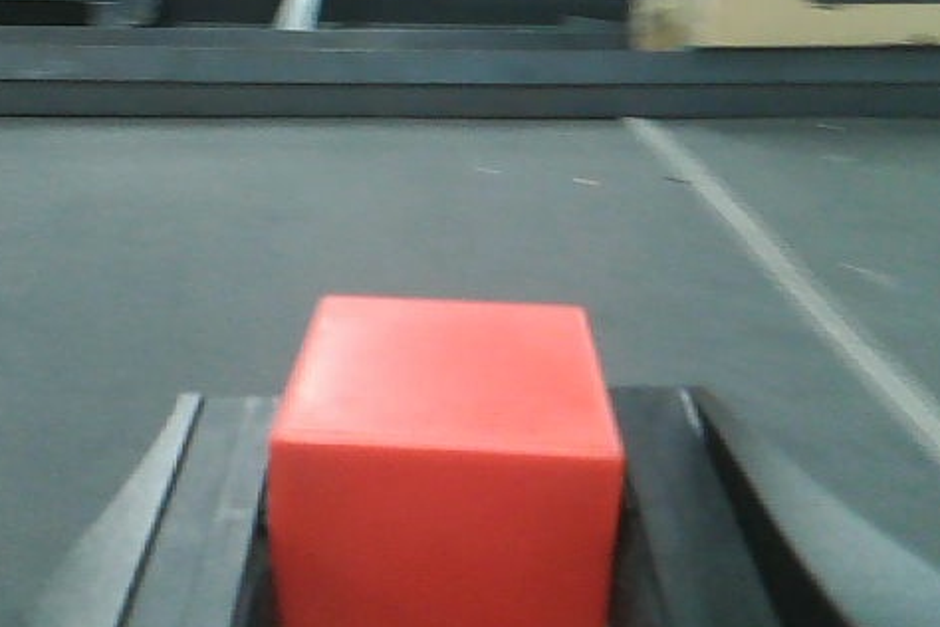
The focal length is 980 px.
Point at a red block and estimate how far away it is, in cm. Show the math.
Pixel: (445, 475)
Edge pixels: (268, 498), (619, 498)
Size in the image = 619 − 268 = 351 px
Actual size ≈ 3.3 cm
Distance = focal length × actual size / size in the image = 980 × 3.3 / 351 = 9.2 cm
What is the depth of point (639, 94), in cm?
108.4
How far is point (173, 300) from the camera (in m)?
0.683
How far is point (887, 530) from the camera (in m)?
0.478
